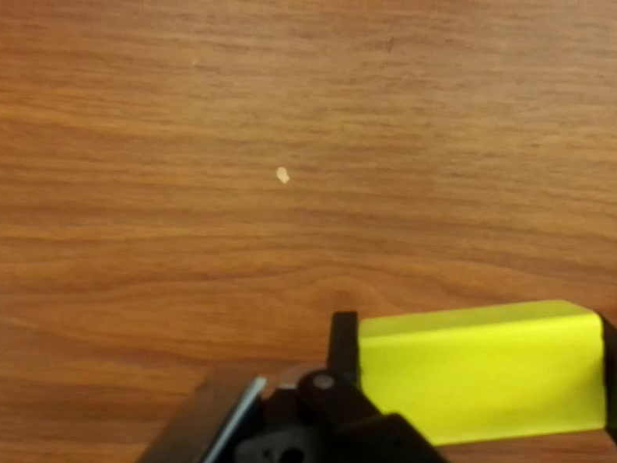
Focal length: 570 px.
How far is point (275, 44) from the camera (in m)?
0.207
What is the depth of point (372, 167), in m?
0.214
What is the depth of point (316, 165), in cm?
21.3
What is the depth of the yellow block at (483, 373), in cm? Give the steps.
Actual size ≈ 3.5 cm
Edge pixels: (477, 307), (490, 440)
Size in the image = √((490 - 477)² + (440 - 307)²) = 134 px
Depth = focal length × actual size / size in the image = 570 × 3.5 / 134 = 14.9 cm
